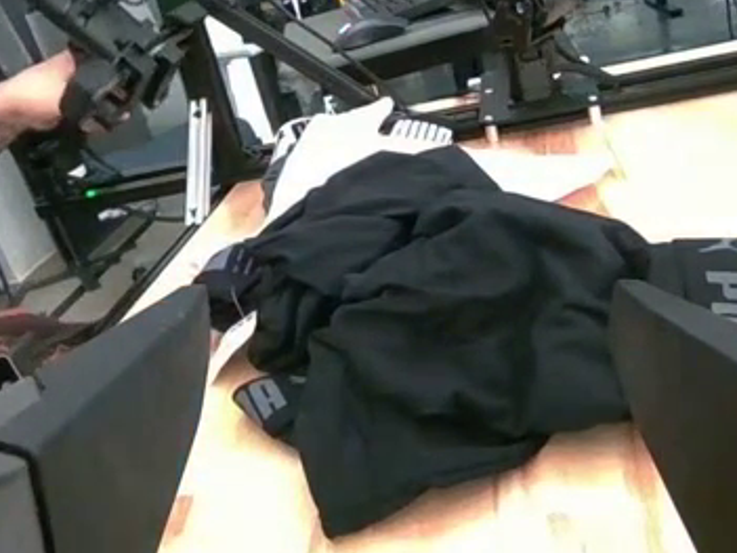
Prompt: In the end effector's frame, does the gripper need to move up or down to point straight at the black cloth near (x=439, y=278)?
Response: Down

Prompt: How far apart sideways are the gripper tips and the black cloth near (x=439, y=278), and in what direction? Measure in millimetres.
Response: Right: 28 millimetres

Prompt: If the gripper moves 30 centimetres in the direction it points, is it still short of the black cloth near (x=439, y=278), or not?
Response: No

